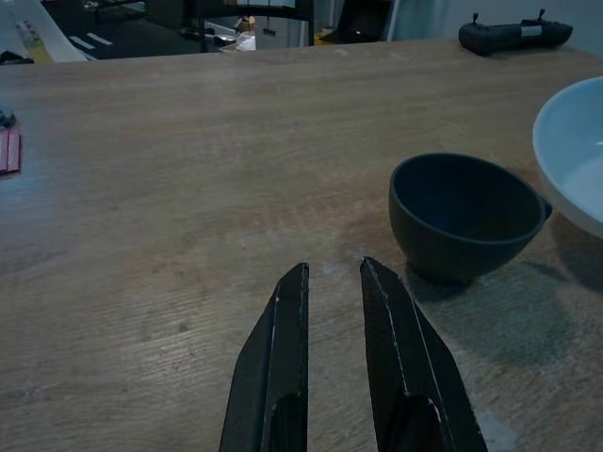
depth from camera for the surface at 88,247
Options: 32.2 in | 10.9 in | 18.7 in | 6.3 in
10.9 in
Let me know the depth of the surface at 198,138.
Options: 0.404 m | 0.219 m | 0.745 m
0.404 m
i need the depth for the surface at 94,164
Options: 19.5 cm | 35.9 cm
35.9 cm
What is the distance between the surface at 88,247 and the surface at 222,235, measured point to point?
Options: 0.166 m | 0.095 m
0.095 m
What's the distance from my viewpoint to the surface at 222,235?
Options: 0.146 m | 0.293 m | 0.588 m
0.293 m
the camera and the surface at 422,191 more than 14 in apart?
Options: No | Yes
No
